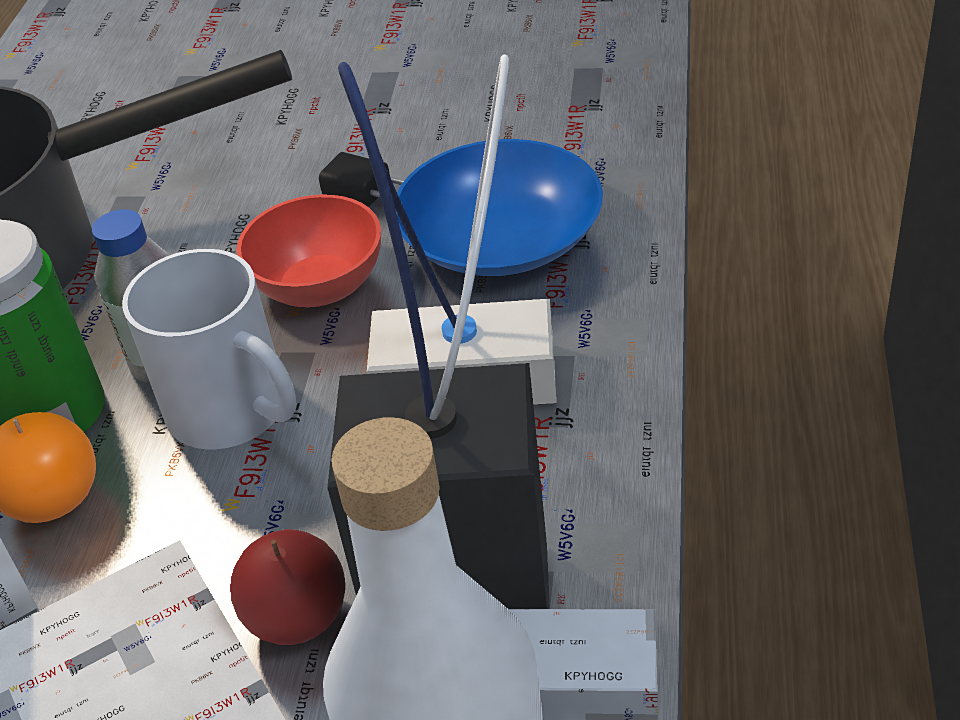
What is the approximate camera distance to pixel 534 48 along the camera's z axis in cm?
112.4

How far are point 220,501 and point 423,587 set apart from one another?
0.399m

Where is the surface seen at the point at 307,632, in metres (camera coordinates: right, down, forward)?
(-0.089, 0.140, 0.686)

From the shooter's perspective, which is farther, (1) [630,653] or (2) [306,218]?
(2) [306,218]

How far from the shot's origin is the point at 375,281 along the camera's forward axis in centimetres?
92.2

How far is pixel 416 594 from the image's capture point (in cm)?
41.6

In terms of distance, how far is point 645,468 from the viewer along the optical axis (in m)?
0.776

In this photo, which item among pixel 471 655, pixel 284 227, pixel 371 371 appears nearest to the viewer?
pixel 471 655

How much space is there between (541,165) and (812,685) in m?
0.921

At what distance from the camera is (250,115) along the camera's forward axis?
3.578 ft

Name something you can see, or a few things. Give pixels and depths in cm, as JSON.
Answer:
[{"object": "bowl", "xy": [520, 208], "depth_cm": 96.0}]

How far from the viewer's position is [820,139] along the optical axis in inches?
95.52

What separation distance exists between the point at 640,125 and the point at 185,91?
34.4cm

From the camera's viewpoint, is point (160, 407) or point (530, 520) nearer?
point (530, 520)

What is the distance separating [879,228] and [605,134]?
52.59 inches

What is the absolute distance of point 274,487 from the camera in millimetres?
793

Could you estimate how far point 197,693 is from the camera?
68.2 cm

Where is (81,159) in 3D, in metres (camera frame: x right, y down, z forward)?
(-0.318, -0.160, 1.068)
